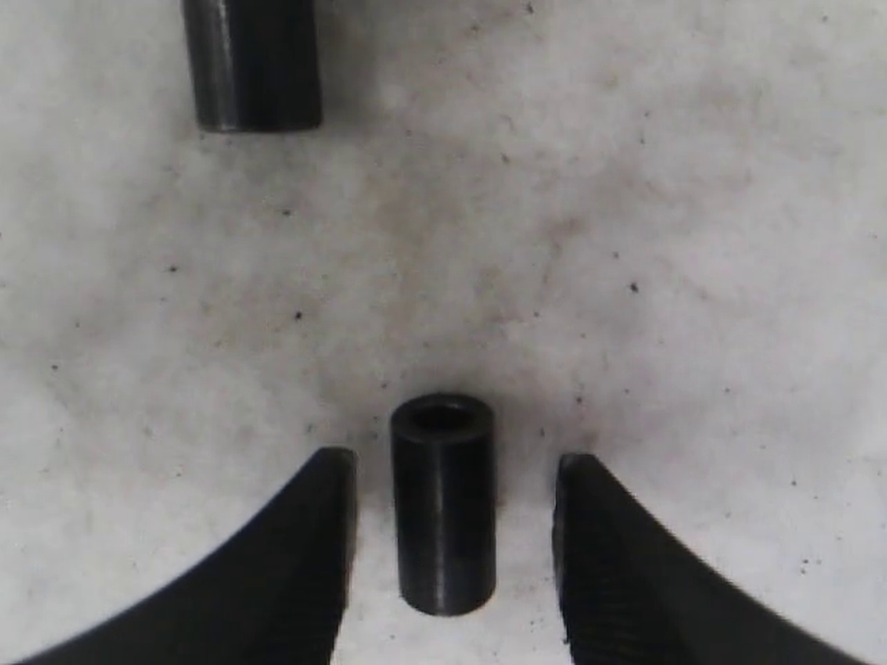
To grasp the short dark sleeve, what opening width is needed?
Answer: 1.7 cm
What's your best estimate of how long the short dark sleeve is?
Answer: 3.7 cm
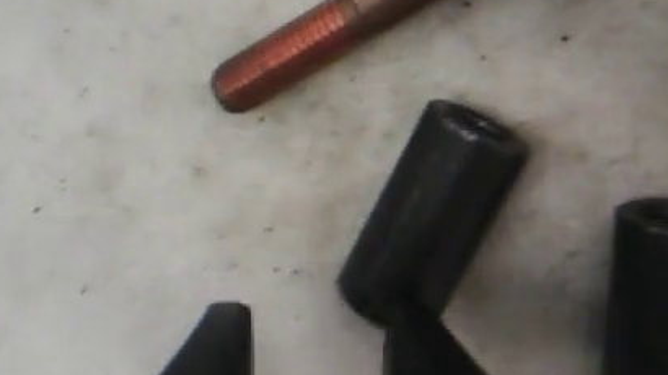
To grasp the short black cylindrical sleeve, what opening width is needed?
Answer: 1.6 cm
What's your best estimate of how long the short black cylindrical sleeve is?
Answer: 3.7 cm
